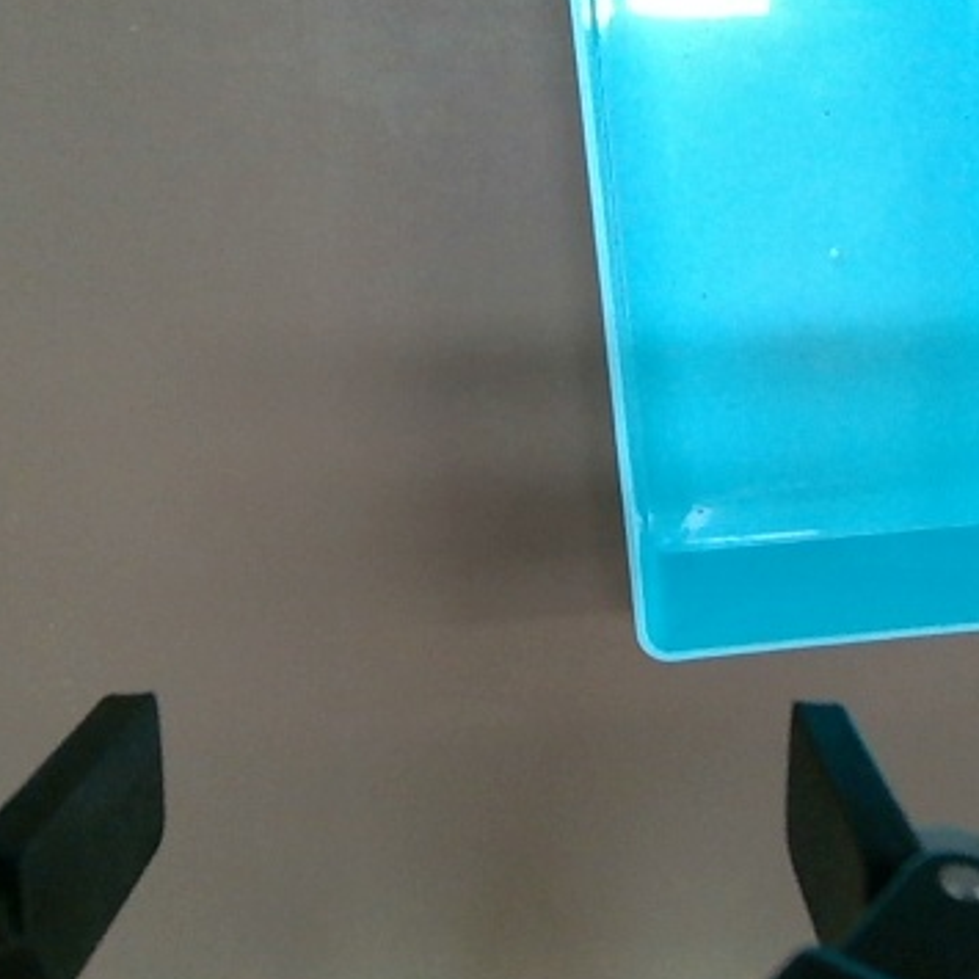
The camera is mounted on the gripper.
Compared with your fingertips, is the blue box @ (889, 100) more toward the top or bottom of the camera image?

top

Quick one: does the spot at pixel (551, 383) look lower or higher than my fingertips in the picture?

higher

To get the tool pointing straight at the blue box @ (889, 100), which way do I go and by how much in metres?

right 0.178 and up 0.135

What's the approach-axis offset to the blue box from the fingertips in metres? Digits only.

0.376

